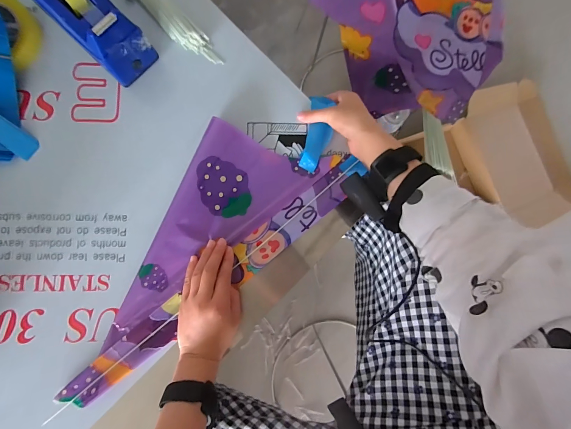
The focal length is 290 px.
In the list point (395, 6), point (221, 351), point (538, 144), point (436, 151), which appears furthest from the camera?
point (538, 144)

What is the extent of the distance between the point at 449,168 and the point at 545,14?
108.1cm

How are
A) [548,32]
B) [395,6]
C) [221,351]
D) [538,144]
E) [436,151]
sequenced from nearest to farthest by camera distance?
1. [221,351]
2. [395,6]
3. [436,151]
4. [538,144]
5. [548,32]

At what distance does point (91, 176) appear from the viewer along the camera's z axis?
42.9 cm

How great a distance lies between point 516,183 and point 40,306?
1.363 m

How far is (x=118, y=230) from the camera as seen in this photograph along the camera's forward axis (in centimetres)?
42.6

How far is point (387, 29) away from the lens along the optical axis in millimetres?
510

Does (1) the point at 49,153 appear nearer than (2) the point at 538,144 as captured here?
Yes

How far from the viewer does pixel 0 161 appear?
412 mm

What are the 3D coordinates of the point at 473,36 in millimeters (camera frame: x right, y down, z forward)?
(333, -316, 521)

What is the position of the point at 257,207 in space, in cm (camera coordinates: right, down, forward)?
(-4.2, -1.1, 43.6)

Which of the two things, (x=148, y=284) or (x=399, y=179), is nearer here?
(x=399, y=179)

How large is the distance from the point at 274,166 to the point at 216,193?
9.4 centimetres

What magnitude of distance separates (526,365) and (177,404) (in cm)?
33.0

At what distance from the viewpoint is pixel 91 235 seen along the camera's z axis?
424mm

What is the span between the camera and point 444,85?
52.2 centimetres

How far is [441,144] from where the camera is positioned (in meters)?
0.846

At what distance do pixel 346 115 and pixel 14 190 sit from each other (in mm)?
479

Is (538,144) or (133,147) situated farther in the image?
(538,144)

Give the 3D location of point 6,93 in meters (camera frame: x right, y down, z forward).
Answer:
(-0.398, -0.173, 0.418)

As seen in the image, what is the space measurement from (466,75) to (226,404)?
0.671 m

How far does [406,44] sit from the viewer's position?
506 millimetres

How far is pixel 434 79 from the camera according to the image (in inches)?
20.42
